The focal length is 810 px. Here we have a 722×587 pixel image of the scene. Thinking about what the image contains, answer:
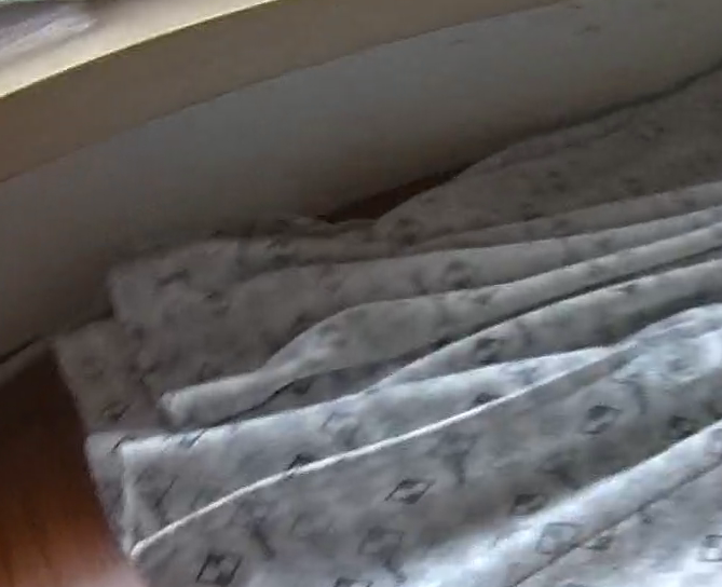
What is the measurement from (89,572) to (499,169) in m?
0.228

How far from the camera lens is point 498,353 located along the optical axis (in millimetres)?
255

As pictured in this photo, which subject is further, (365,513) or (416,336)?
(416,336)

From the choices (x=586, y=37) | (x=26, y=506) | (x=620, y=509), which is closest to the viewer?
(x=620, y=509)

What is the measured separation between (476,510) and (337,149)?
0.184 metres

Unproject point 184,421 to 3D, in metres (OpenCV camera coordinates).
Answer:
(-0.053, 0.038, 0.240)

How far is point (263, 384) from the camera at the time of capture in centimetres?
24.6

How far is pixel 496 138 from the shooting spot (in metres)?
0.379

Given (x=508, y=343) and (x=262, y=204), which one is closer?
(x=508, y=343)

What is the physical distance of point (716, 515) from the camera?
8.02 inches

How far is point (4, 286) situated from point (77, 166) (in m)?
0.053

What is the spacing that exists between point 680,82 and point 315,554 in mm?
346

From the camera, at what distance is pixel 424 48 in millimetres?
338

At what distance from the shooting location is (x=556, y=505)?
0.209m

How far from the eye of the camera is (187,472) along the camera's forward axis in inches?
8.41

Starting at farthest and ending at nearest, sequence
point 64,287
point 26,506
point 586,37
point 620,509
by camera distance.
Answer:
point 586,37, point 64,287, point 26,506, point 620,509

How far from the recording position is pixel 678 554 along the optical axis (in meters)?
0.196

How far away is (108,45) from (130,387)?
117 millimetres

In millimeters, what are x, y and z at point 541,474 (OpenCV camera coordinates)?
(49, 48, 212)

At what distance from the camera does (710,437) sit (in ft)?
0.714

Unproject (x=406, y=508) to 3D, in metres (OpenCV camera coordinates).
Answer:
(0.012, 0.056, 0.208)

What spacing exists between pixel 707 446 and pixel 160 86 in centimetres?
20.8

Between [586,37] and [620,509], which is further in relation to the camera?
[586,37]
